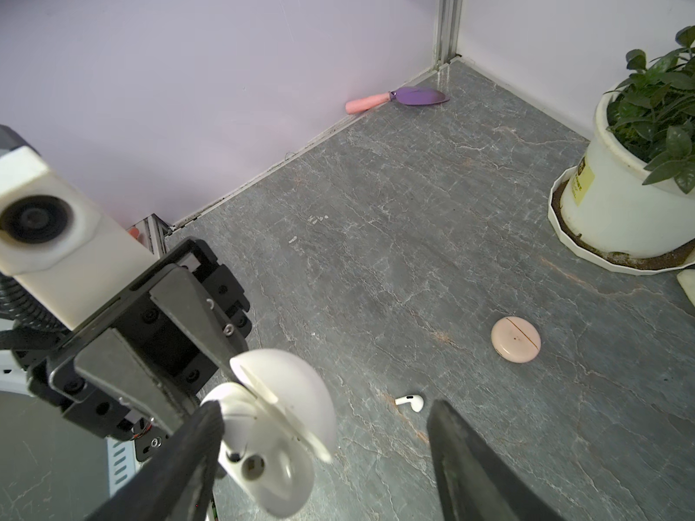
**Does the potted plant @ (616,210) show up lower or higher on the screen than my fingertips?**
In the picture, the potted plant @ (616,210) appears higher than the fingertips.

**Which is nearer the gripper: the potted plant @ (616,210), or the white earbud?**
I'd say the white earbud.

